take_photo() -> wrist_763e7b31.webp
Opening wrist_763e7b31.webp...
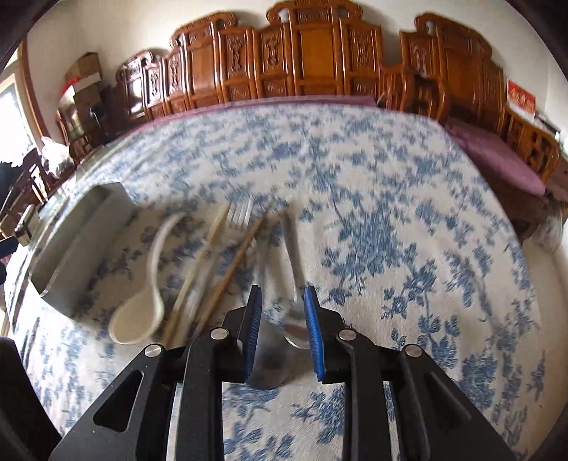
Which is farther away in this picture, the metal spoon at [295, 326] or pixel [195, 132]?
Pixel [195, 132].

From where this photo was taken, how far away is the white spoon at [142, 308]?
About 162 mm.

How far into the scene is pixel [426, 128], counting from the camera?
About 381 mm.

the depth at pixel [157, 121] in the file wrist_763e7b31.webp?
About 1201 mm.

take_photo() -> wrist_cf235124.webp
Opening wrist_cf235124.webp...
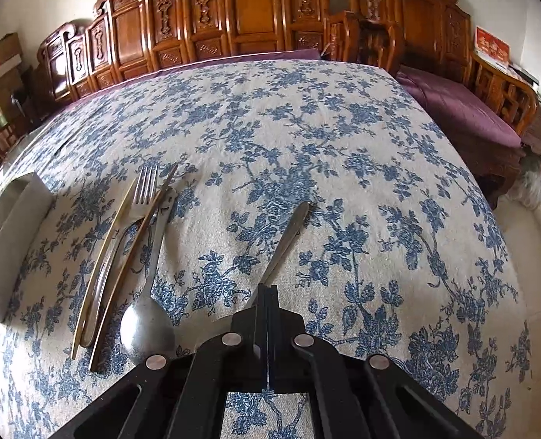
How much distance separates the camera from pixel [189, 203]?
About 205 mm.

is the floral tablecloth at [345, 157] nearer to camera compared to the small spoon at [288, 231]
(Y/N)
N.

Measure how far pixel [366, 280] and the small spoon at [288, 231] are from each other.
About 67 mm.

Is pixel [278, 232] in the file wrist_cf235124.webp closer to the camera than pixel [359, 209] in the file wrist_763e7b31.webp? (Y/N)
Y.

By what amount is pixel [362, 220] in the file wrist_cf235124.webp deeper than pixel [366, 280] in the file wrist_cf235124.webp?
About 31 mm.

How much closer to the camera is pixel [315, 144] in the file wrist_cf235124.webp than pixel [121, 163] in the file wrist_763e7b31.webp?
214 mm.

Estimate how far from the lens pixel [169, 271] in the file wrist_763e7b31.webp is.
About 200 mm.

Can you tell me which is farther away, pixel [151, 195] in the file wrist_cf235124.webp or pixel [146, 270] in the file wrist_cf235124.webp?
Pixel [151, 195] in the file wrist_cf235124.webp.

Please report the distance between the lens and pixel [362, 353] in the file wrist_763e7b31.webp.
About 67 mm.

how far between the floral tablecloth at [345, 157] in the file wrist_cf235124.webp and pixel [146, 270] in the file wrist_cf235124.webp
About 210 mm.

